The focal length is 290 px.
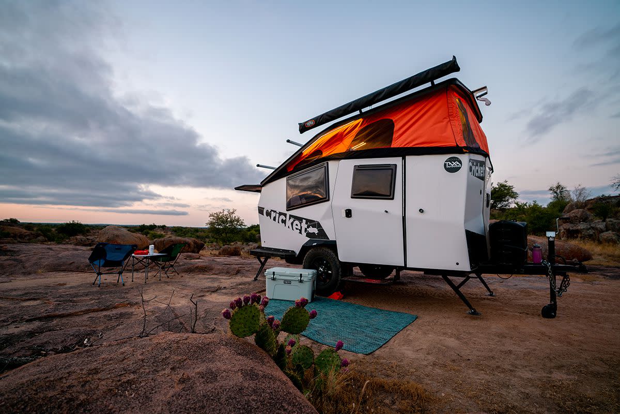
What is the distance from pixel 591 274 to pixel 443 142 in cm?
831

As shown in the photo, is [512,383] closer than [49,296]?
Yes

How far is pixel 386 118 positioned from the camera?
5.51 metres

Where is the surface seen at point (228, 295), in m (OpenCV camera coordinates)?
(-1.72, 1.86, 6.19)

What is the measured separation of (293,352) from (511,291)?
6487 millimetres

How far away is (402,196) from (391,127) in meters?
1.33

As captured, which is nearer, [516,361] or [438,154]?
[516,361]

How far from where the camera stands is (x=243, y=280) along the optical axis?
7.99 meters

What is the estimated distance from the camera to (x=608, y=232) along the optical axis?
48.4 feet

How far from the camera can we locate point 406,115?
523cm

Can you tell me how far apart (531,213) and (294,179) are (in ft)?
66.0

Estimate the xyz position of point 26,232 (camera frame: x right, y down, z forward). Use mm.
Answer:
(-20593, 1855, 21344)

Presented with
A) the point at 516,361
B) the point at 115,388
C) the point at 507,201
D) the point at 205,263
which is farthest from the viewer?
the point at 507,201

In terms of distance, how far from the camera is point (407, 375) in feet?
9.41

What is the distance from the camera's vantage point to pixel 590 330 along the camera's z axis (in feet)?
13.3

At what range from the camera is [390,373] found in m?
2.90

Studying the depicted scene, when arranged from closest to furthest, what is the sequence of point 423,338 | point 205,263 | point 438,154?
point 423,338 → point 438,154 → point 205,263

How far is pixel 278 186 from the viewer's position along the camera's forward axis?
716 cm

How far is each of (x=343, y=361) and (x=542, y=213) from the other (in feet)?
74.5

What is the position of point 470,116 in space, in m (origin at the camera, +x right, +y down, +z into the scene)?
(2.99, -1.69, 5.47)

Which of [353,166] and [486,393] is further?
[353,166]

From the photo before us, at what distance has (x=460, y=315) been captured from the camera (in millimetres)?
4867

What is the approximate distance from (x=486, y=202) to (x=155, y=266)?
35.7ft
